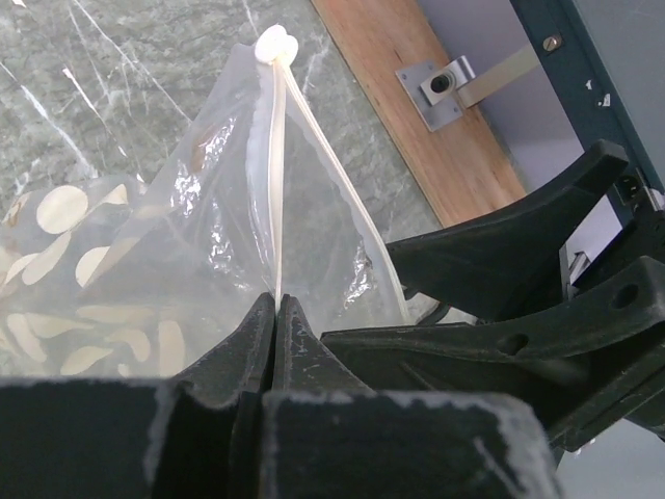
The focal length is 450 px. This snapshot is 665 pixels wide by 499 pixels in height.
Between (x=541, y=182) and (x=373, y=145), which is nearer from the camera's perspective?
(x=373, y=145)

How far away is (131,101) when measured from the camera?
1.315 ft

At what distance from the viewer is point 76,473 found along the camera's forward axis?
2.9cm

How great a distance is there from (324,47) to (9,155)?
1.312 ft

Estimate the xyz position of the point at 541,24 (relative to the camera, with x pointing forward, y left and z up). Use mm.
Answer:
(361, -163, 176)

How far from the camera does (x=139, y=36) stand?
1.398 ft

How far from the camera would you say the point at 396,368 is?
0.557 feet

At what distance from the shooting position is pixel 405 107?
24.69 inches

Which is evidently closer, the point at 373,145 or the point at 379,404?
the point at 379,404

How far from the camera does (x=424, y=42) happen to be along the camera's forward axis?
2.326ft

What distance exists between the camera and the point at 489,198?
683 millimetres

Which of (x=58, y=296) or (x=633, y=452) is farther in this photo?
(x=633, y=452)

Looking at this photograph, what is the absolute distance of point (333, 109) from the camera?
0.557 meters

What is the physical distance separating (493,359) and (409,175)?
485mm

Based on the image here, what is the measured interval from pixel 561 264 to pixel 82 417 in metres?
0.214

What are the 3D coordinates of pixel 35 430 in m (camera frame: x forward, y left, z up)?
(0.030, 0.021, -0.013)

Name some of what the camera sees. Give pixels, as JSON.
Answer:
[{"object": "zip-top bag", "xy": [173, 229]}, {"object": "zipper", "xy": [278, 177]}]

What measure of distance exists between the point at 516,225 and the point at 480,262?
26 mm
